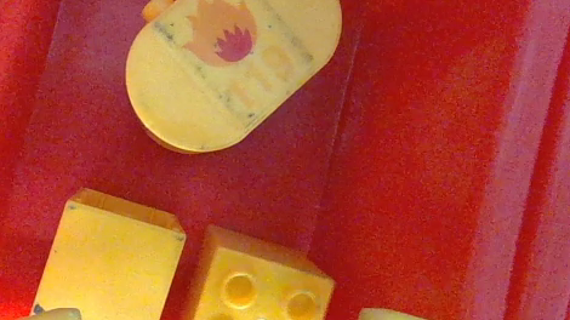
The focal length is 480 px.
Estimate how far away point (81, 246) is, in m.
0.119
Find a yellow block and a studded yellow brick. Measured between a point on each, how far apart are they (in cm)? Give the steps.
Yellow block: at (260, 298), depth: about 11.8 cm
Studded yellow brick: at (117, 247), depth: about 12.1 cm
Offset in the image plane: about 3.8 cm
Depth offset = 12.1 - 11.8 = 0.3 cm
Straight-line distance = sqrt(offset in the image plane^2 + depth offset^2) = sqrt(3.8^2 + 0.3^2) = 3.8 cm
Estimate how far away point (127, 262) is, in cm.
12.2
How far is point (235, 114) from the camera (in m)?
0.124
